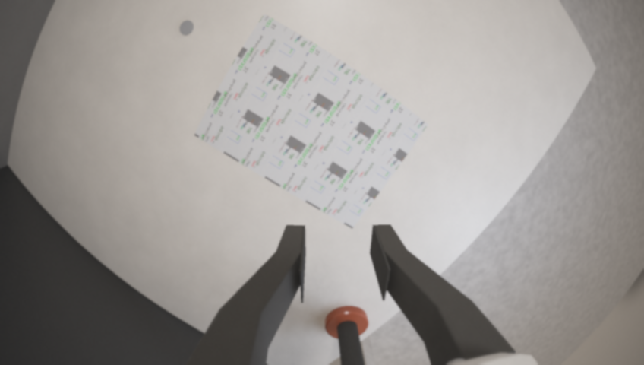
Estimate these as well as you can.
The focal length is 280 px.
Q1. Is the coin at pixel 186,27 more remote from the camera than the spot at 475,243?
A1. No.

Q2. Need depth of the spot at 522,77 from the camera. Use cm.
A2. 39 cm.

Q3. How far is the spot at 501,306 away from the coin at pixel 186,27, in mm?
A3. 2299 mm.

